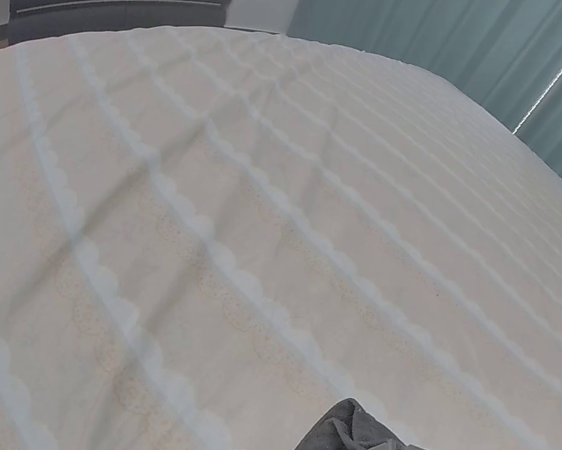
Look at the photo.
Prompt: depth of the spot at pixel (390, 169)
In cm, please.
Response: ~39.5 cm

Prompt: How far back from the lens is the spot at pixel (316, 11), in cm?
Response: ~195.8 cm

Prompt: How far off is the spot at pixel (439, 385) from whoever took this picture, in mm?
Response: ~189 mm

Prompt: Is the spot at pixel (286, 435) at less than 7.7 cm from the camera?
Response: no

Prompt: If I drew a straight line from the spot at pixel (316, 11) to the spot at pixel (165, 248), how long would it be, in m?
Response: ~2.242 m

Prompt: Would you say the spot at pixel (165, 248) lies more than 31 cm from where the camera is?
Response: no

